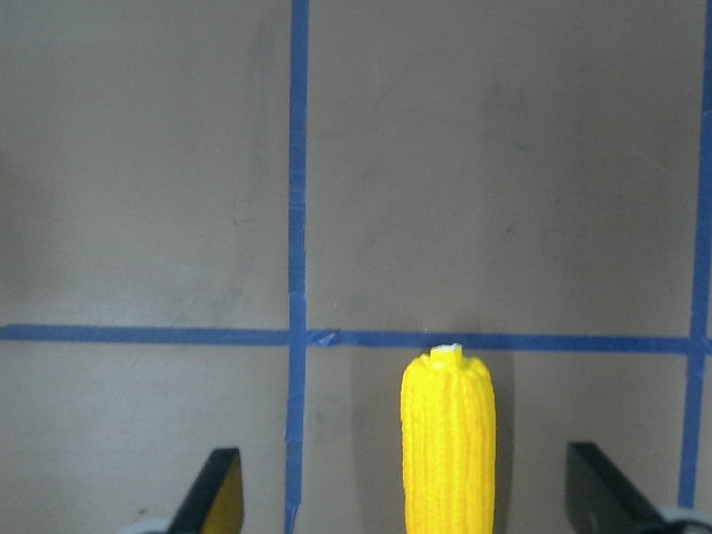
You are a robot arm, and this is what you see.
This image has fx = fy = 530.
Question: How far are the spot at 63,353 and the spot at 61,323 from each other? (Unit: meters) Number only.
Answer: 0.019

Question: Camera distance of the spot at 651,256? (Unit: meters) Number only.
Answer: 0.307

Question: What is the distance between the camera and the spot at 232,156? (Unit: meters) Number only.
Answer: 0.309

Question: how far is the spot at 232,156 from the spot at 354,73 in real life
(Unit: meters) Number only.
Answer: 0.084

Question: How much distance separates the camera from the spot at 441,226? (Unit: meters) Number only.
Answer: 0.309

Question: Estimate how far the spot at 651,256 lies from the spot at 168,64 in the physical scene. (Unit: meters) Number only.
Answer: 0.301

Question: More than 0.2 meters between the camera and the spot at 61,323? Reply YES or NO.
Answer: YES

